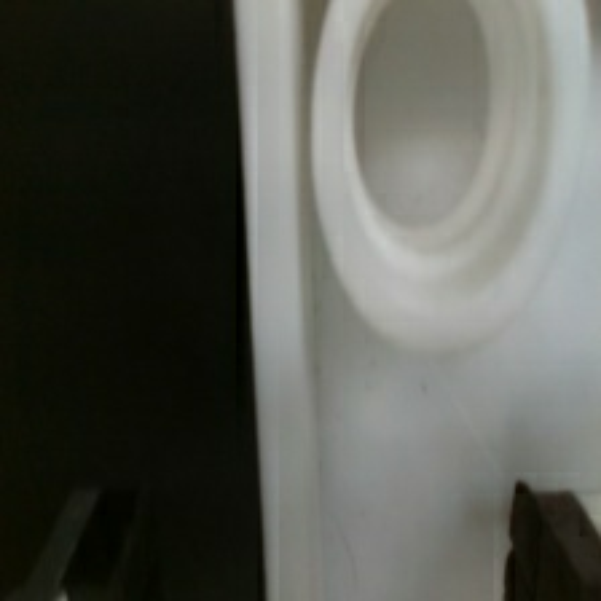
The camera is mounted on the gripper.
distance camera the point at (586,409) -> around 9.5 centimeters
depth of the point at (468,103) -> around 9.0 centimeters
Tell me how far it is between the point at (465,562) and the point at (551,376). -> around 3.2 centimeters
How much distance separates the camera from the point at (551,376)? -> around 9.5 centimeters
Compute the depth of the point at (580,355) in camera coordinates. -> around 9.4 centimeters
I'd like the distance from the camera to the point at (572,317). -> around 9.3 centimeters
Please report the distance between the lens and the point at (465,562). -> around 10.3 centimeters
